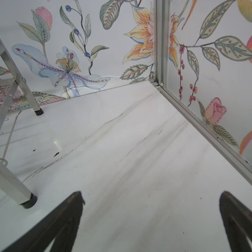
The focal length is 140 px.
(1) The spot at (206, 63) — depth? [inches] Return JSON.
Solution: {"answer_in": 11.3}
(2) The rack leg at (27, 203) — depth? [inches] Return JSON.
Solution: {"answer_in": 8.5}
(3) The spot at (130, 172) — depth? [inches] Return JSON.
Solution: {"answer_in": 9.0}
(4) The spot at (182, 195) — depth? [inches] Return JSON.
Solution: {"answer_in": 7.4}
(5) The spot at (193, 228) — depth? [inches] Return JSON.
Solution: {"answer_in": 6.3}
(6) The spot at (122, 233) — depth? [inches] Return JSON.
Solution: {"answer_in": 6.8}
